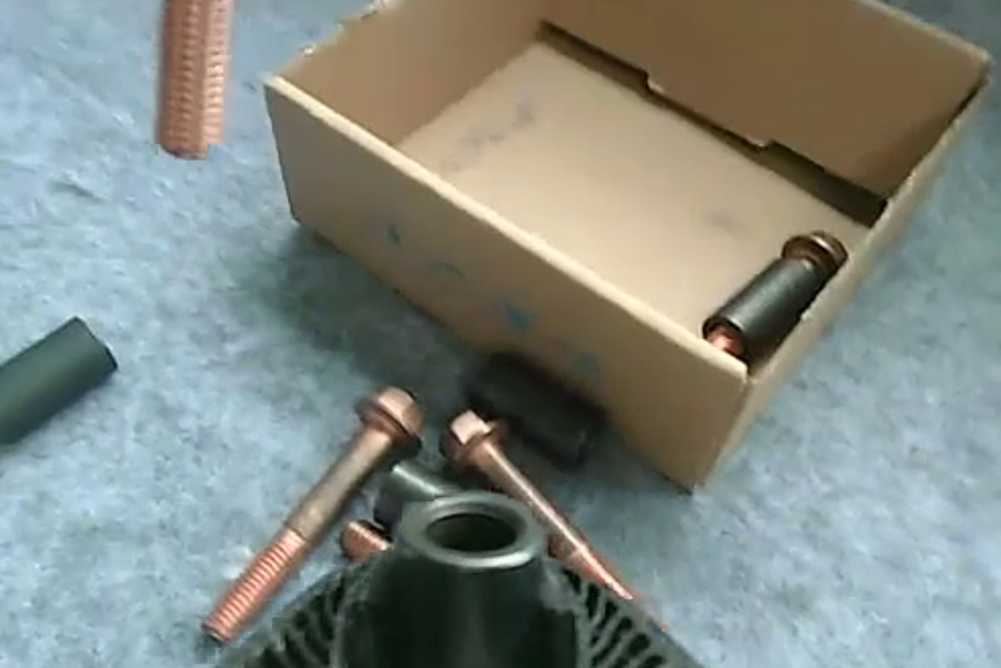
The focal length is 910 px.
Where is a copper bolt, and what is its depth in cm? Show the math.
Position in the image: (388, 415)
Opposite edges: (201, 626), (411, 397)
Apparent span = √((411 − 201)² + (626 − 397)²) = 311 px
True span ≈ 7.4 cm
Depth = focal length × true span / apparent span = 910 × 7.4 / 311 = 21.7 cm
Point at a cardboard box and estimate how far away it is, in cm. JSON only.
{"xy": [569, 135], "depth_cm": 31.8}
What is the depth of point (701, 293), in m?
0.281
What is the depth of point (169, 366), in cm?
25.6
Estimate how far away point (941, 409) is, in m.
0.264
